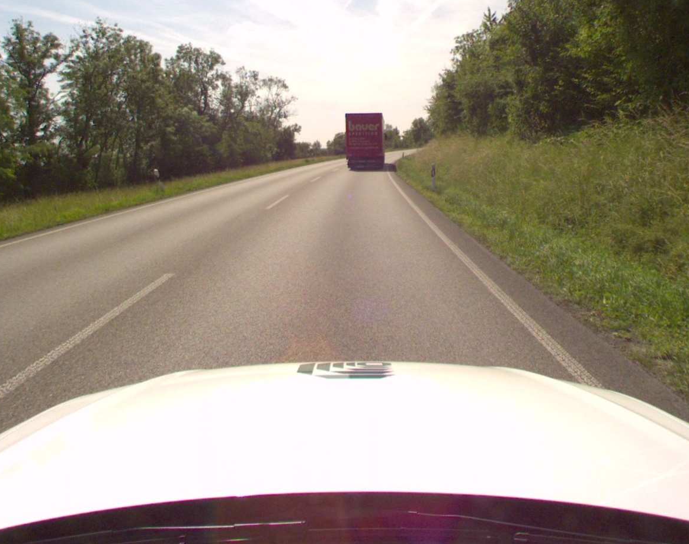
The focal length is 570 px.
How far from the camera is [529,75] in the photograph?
62.8 ft

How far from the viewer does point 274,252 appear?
28.5ft

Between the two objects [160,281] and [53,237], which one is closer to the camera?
[160,281]

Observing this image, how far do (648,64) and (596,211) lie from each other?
392 centimetres

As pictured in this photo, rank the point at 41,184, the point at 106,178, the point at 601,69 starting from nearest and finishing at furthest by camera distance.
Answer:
the point at 601,69 → the point at 41,184 → the point at 106,178

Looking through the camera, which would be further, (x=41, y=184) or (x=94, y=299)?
(x=41, y=184)

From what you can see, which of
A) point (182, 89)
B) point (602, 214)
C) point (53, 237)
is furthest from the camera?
point (182, 89)

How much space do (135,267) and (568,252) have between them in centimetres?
567

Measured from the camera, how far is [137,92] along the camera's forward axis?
51.7 m

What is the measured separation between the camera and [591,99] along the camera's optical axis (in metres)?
16.2

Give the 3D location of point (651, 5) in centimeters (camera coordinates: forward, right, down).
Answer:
(1013, 581, -493)

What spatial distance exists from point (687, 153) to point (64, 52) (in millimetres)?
47217

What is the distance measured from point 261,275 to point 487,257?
10.3ft

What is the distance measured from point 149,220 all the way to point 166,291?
718 cm

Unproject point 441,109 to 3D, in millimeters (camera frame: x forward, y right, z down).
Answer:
(48008, 8365, -13770)

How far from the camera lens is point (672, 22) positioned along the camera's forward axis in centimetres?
1079

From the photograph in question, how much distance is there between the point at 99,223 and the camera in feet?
41.9

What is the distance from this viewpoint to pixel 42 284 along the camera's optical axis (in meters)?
6.94

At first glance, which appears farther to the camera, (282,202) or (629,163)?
(282,202)

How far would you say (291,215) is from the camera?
1329 centimetres

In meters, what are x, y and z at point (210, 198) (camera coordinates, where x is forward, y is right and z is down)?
(18.97, -4.48, -2.45)

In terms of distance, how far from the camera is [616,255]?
8039 millimetres

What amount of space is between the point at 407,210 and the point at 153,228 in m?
6.01
